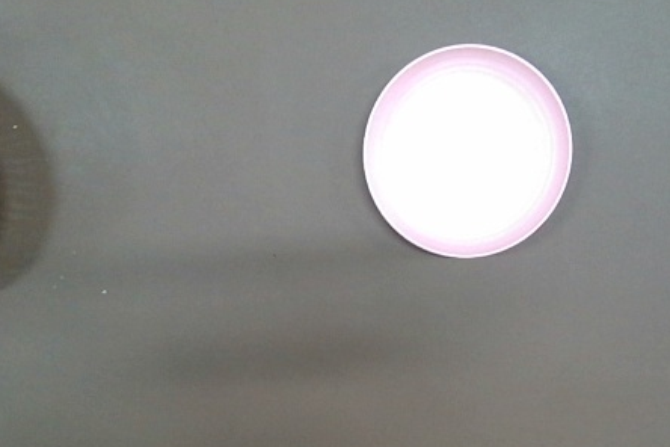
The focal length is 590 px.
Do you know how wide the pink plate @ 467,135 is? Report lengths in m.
0.196
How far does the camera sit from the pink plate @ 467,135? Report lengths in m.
0.558
